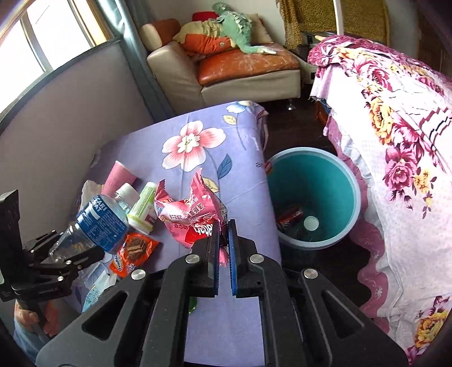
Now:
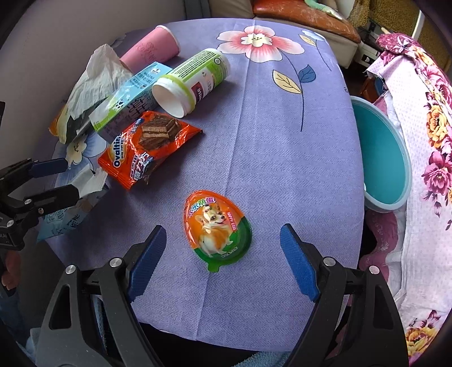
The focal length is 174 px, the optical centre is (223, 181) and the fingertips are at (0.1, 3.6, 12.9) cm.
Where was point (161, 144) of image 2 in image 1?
[139, 257]
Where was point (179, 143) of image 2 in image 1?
[149, 253]
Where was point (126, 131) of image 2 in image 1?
[119, 251]
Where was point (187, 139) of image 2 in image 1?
[152, 250]
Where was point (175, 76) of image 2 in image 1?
[134, 215]
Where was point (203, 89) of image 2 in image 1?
[152, 216]
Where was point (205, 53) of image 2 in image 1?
[147, 189]
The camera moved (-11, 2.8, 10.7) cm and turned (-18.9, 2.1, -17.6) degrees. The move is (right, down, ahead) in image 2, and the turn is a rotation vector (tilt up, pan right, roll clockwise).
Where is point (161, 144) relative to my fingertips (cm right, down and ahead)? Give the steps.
Match in image 1: (139, 257)
Lens distortion: too large to triangulate
Depth by eye: about 15.6 cm
Right of the camera: about -5.9 cm
Down from the camera: about -3.5 cm
Offset = (right, down, depth) - fingertips = (-5.9, -3.5, 15.6) - (0.1, 3.6, 12.9) = (-6.0, -7.1, 2.7) cm
Between the fingers? no
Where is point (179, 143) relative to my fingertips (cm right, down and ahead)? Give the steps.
Match in image 1: (149, 253)
Lens distortion: too large to triangulate
Depth by eye: about 16.4 cm
Right of the camera: about -4.3 cm
Down from the camera: about -3.8 cm
Offset = (right, down, depth) - fingertips = (-4.3, -3.8, 16.4) - (0.1, 3.6, 12.9) = (-4.4, -7.4, 3.5) cm
Between the fingers? no
